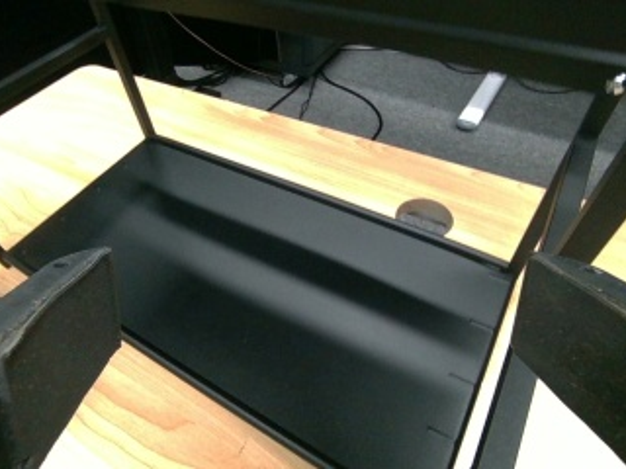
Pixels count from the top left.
Report the depth value at point [370, 59]. Answer in centimetres. Roughly is fine. Answer: Approximately 196 cm.
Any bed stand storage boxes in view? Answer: No.
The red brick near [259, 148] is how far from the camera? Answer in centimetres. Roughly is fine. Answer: Not in the image.
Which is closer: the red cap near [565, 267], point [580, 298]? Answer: Can't see any red cap.
Camera distance of point [456, 227]? Answer in centimetres. Roughly is fine. Answer: Approximately 37 cm.
